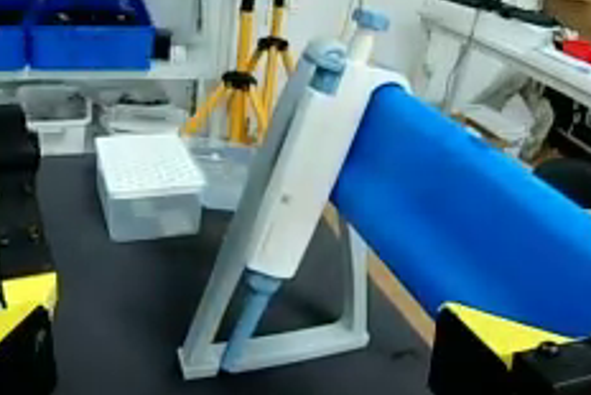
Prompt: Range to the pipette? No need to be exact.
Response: The camera is 26 cm from the pipette.

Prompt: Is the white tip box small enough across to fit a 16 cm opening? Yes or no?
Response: yes

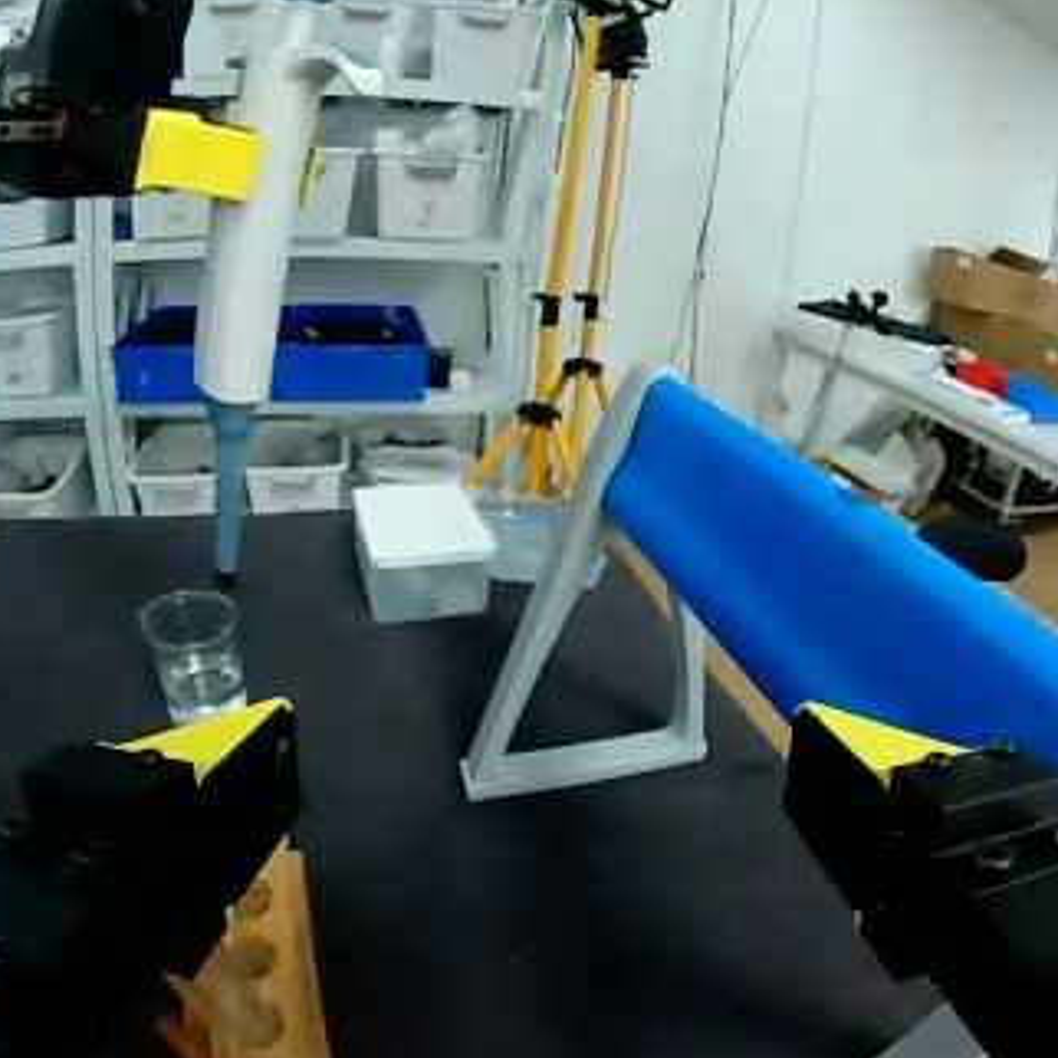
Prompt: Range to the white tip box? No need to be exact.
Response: The camera is 55 cm from the white tip box.

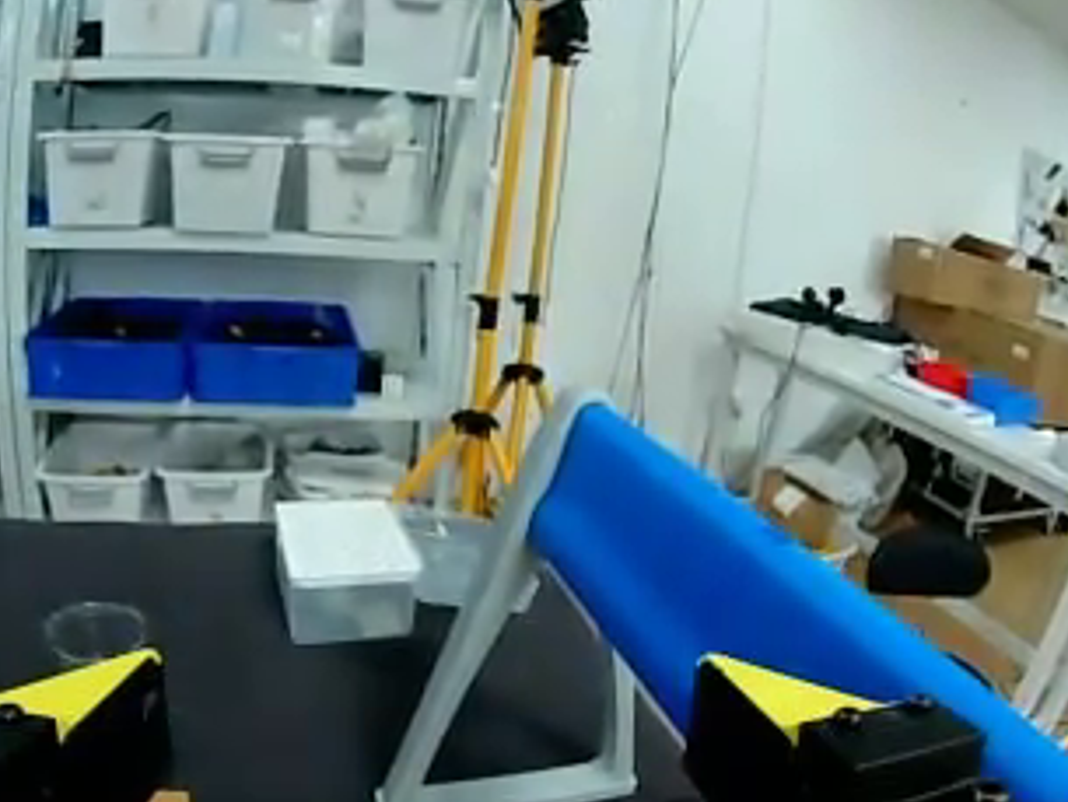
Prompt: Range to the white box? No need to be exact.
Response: The camera is 55 cm from the white box.

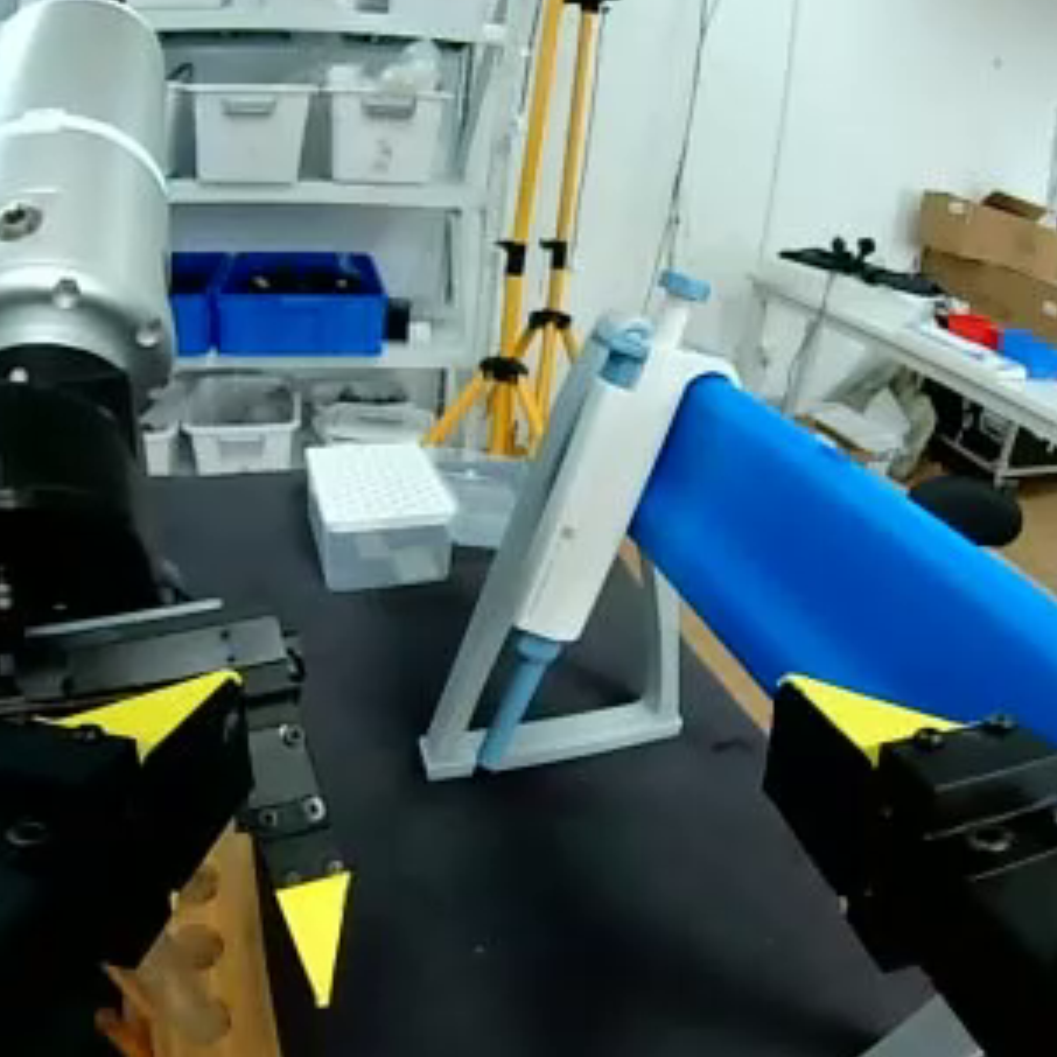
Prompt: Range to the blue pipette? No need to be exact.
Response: The camera is 26 cm from the blue pipette.

